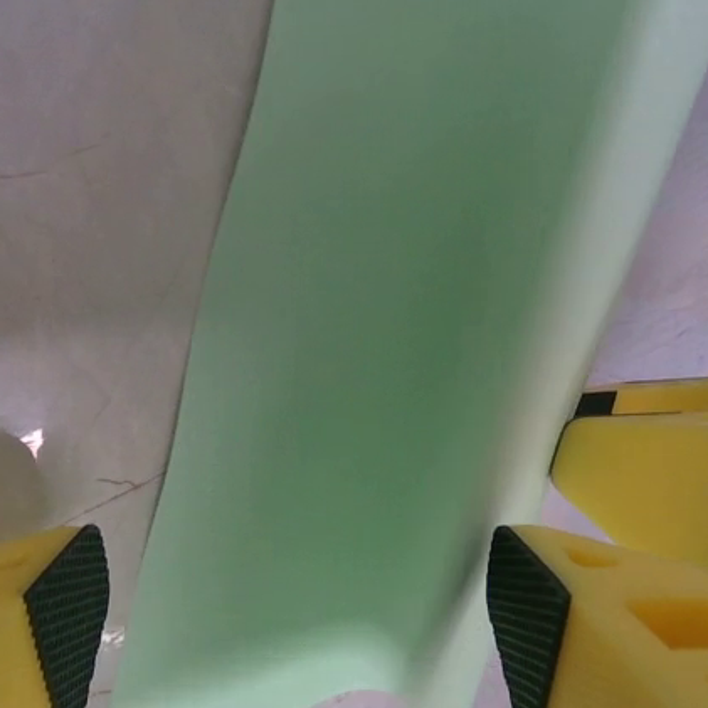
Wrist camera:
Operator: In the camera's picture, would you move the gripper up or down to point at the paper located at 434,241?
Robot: up
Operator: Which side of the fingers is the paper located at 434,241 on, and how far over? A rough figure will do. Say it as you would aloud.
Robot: three centimetres to the right
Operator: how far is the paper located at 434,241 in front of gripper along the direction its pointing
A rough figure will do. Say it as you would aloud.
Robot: six centimetres
